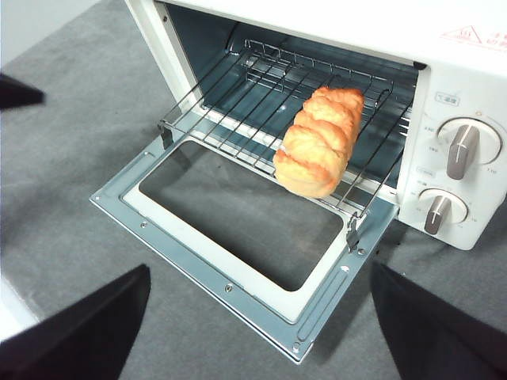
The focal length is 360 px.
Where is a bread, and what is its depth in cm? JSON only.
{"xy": [312, 157], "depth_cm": 28.5}
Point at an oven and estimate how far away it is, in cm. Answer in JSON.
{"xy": [279, 255], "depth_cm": 37.7}
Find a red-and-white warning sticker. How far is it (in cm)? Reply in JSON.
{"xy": [489, 39], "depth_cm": 19.5}
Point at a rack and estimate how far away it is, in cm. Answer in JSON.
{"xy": [268, 82], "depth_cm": 49.4}
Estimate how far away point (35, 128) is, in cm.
58.6
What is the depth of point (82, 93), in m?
0.620
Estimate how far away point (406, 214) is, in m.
0.328
